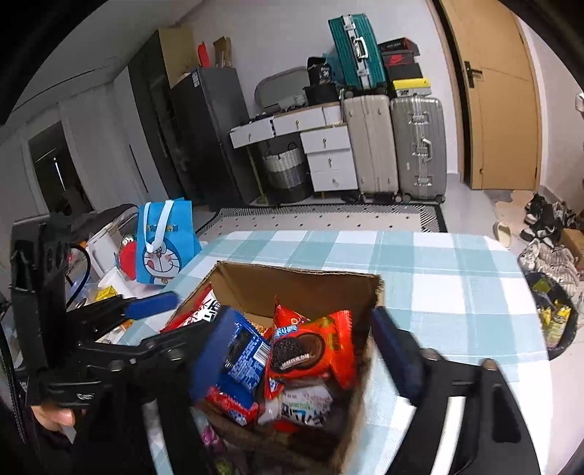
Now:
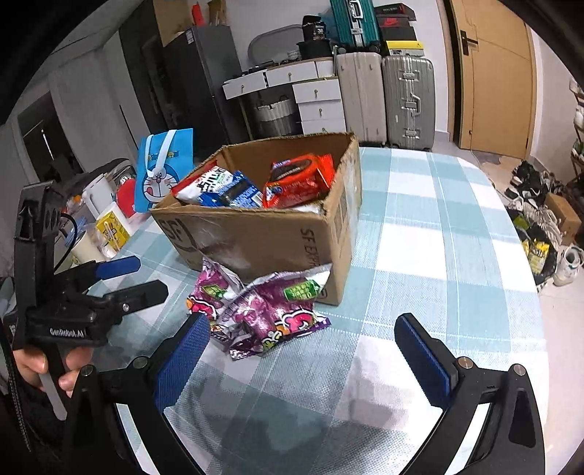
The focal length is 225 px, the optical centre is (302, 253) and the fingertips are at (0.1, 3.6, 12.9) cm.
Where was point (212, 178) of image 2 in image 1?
[208, 317]
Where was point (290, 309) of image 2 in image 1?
out of view
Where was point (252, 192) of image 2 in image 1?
[253, 348]
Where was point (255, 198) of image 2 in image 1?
[257, 355]
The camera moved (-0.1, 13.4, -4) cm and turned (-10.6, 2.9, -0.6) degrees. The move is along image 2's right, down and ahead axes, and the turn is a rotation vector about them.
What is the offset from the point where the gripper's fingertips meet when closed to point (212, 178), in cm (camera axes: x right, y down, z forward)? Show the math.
In image 1: (208, 317)
Lens distortion: too large to triangulate
Depth ~ 27.3 cm
Right of the camera ~ -12.2 cm
Down from the camera ~ -10.0 cm
Offset = (right, down, depth) - fingertips = (-12.2, -10.0, 27.3) - (0.1, 3.6, 12.9) = (-12.3, -13.6, 14.4) cm
If I closed now, would that point be between the fingertips? no
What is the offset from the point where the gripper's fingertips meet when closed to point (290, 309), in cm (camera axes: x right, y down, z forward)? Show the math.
In image 1: out of view, so can't triangulate
Depth ~ 18.7 cm
Right of the camera = (x - centre x) * depth / focal length = (290 - 302) * 18.7 / 225 = -1.0 cm
Down from the camera = (y - centre y) * depth / focal length = (309 - 253) * 18.7 / 225 = 4.7 cm
Offset = (right, down, depth) - fingertips = (-1.0, 4.7, 18.7) - (0.1, 3.6, 12.9) = (-1.1, 1.1, 5.8) cm
If I closed now, would that point be between the fingertips? no
